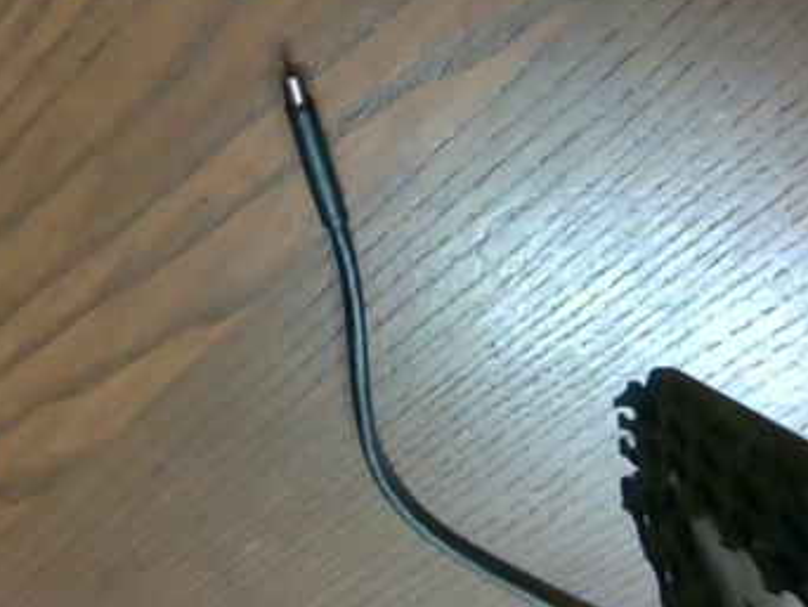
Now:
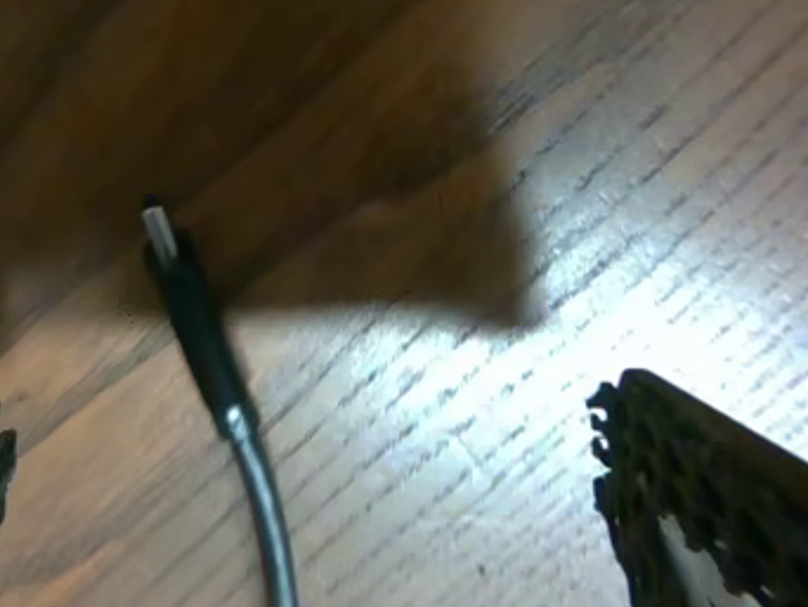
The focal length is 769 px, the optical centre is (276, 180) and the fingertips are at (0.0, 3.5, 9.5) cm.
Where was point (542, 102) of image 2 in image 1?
[534, 25]
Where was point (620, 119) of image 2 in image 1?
[586, 38]
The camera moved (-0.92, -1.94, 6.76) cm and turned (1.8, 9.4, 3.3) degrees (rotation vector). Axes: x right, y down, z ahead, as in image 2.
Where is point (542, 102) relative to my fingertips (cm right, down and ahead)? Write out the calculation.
Match in image 1: (534, 25)
Lens distortion: small
Without the rotation = (534, 25) rotated by (-1.8, -9.4, -3.3) degrees = (391, 45)
Disparity in x = 391 - 542 = -151 px
Pixels from centre = 391 - 276 = 115 px
Depth = (focal length × move right - pixels from centre × move ahead) / disparity = (769 × (-0.92) - 115 × 6.76) / (-151) = (-707.48 - 777.4) / (-151) = -1484.88 / (-151) = 9.8 cm
Right of the camera = (x - centre x) × depth / focal length = (542 - 276) × 9.8 / 769 = 3.4 cm
Down from the camera = (y - centre y) × depth / focal length = (102 - 180) × 9.8 / 769 = -1.0 cm
Offset = (right, down, depth) - fingertips = (3.4, -1.0, 9.8) - (0.0, 3.5, 9.5) = (3.4, -4.5, 0.3) cm
Is that point where the fingertips would close? no
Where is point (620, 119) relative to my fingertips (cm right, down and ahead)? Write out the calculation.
Match in image 1: (586, 38)
Lens distortion: small
Without the rotation = (586, 38) rotated by (-1.8, -9.4, -3.3) degrees = (439, 56)
Disparity in x = 439 - 620 = -181 px
Pixels from centre = 439 - 276 = 163 px
Depth = (focal length × move right - pixels from centre × move ahead) / disparity = (769 × (-0.92) - 163 × 6.76) / (-181) = (-707.48 - 1101.88) / (-181) = -1809.36 / (-181) = 10.0 cm
Right of the camera = (x - centre x) × depth / focal length = (620 - 276) × 10.0 / 769 = 4.5 cm
Down from the camera = (y - centre y) × depth / focal length = (119 - 180) × 10.0 / 769 = -0.8 cm
Offset = (right, down, depth) - fingertips = (4.5, -0.8, 10.0) - (0.0, 3.5, 9.5) = (4.5, -4.3, 0.5) cm
Is that point where the fingertips would close? no
